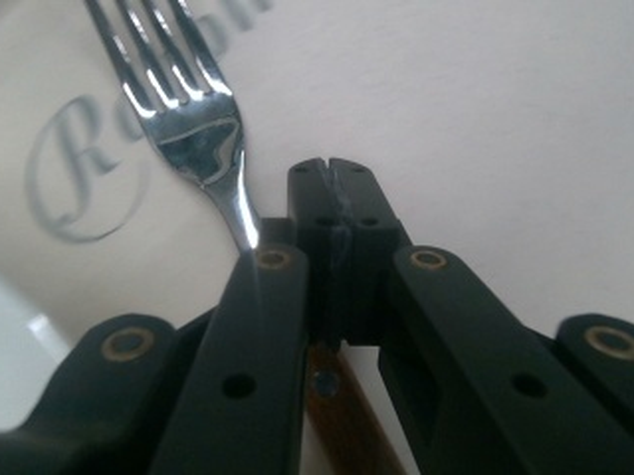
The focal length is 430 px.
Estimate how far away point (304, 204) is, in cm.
8.9
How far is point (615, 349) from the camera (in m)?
0.060
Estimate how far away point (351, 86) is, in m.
0.114
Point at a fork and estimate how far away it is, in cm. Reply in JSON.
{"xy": [185, 109], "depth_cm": 11.2}
